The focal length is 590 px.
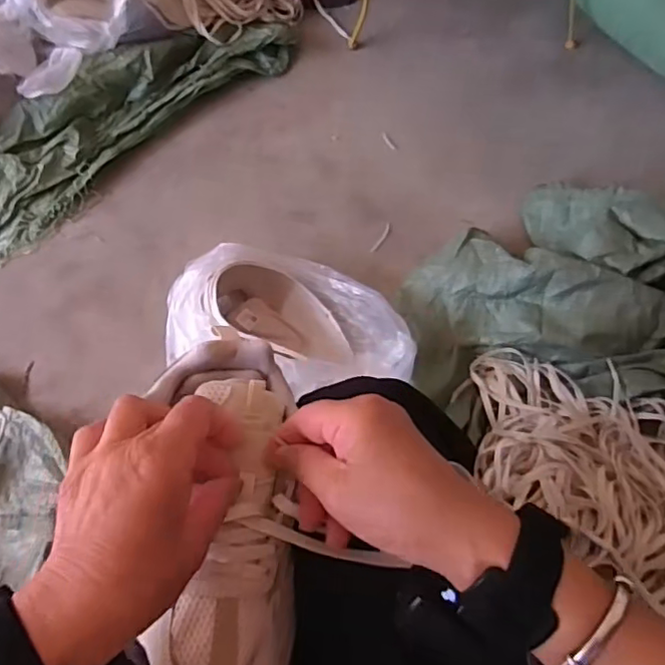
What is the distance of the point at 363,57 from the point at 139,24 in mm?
449

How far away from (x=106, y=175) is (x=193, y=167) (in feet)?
0.498

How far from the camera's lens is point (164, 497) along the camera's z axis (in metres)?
0.288

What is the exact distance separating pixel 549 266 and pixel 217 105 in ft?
2.227

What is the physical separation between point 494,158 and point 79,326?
781 mm

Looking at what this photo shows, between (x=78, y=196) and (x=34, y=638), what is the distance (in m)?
0.884

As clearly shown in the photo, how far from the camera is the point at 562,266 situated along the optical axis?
84.3 cm

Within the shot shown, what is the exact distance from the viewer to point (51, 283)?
0.939 meters

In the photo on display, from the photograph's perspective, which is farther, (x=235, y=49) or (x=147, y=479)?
(x=235, y=49)

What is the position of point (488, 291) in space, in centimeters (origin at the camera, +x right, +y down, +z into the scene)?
(22.9, -6.3, 88.1)

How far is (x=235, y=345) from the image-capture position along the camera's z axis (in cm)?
42.5

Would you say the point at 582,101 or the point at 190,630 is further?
the point at 582,101

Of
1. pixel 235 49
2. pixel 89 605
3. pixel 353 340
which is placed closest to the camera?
pixel 89 605

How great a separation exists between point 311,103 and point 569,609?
1.048 meters

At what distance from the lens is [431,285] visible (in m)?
0.911

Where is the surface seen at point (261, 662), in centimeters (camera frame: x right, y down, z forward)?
(-4.2, 19.0, 35.7)

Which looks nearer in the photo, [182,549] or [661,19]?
[182,549]

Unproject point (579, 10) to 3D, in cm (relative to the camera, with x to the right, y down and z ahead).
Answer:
(49.6, -65.1, 117.3)

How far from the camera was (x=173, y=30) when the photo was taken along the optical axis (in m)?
1.086

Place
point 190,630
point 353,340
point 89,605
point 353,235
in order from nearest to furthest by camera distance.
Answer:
point 89,605
point 190,630
point 353,340
point 353,235

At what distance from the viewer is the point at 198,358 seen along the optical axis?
0.414m

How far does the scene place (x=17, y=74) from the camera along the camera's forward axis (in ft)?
3.496

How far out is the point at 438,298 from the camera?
0.920 m
